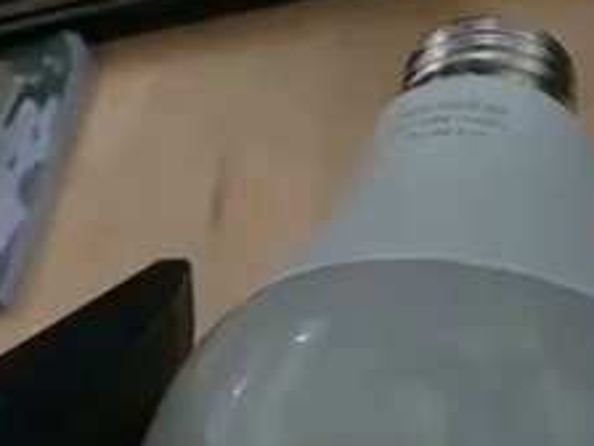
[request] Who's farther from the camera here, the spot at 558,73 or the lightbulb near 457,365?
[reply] spot at 558,73
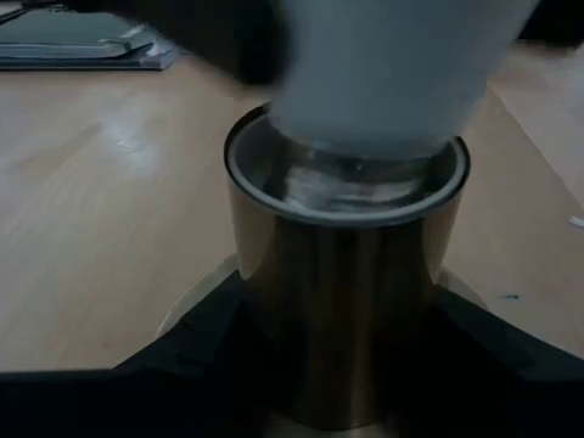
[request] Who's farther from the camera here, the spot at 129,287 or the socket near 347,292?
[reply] spot at 129,287
